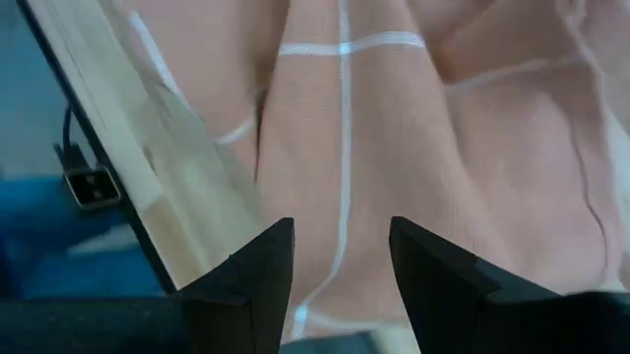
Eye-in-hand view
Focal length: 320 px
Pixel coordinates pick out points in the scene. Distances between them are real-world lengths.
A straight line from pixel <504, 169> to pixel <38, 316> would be twenty-four centimetres long.
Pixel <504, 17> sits twenty centimetres from the camera.
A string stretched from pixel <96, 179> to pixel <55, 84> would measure fifteen centimetres.
